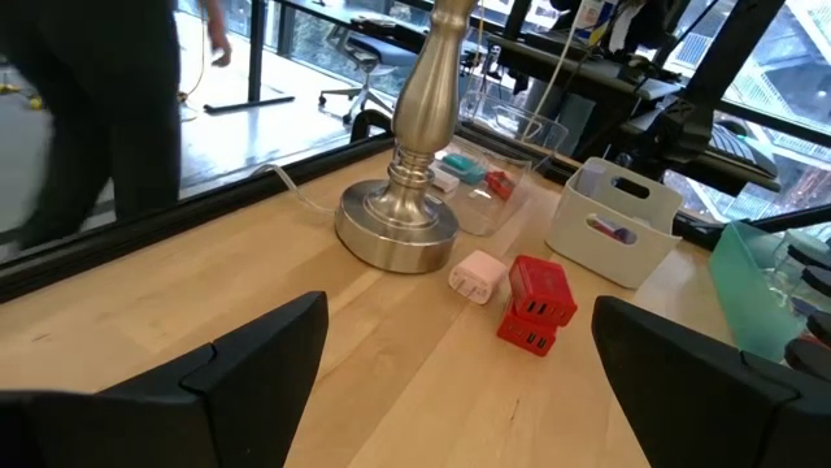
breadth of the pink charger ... 4 cm
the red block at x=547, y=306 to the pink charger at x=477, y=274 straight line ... 7 cm
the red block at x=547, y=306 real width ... 5 cm
